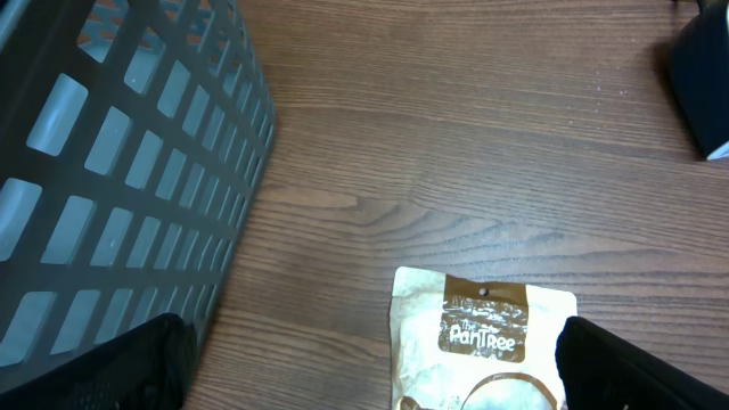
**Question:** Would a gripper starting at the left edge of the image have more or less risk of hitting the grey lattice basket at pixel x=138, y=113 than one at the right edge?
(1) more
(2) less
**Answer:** 1

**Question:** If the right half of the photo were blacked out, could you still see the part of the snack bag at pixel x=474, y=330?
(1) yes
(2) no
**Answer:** 2

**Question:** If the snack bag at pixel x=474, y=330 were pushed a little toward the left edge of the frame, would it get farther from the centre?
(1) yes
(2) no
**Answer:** 2

